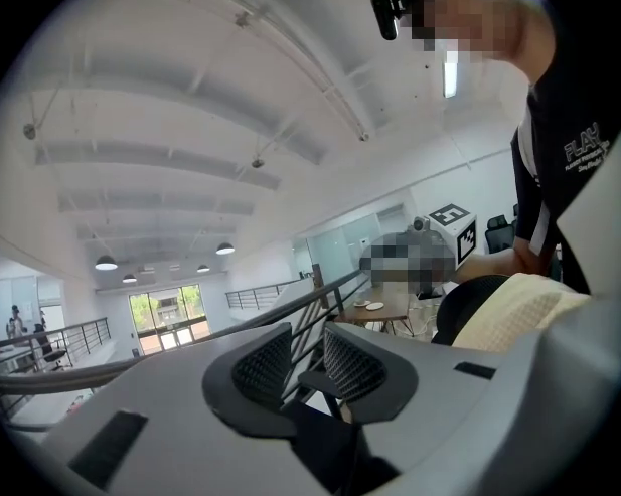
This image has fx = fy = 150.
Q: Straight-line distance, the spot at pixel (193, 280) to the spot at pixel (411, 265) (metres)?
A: Approx. 7.729 metres.
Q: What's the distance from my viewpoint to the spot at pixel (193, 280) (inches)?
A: Approx. 222.1 inches.
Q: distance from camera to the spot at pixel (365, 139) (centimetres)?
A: Approx. 264.0 centimetres.
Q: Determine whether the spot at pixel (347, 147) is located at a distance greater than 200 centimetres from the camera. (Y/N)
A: Y.
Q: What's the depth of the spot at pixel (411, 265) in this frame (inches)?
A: Approx. 8.0 inches.
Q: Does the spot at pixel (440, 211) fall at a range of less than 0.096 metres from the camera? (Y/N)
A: N.
